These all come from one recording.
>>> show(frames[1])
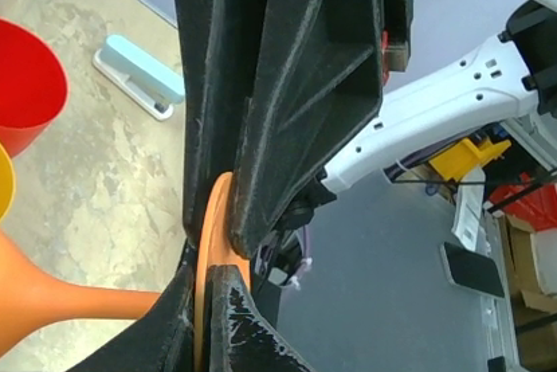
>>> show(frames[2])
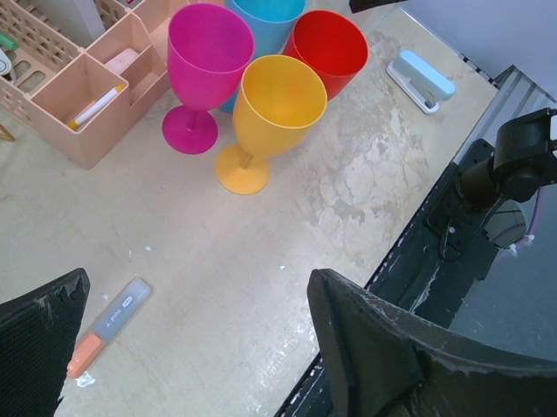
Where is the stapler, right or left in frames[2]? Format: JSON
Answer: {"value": "right"}
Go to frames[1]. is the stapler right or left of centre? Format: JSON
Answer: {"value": "left"}
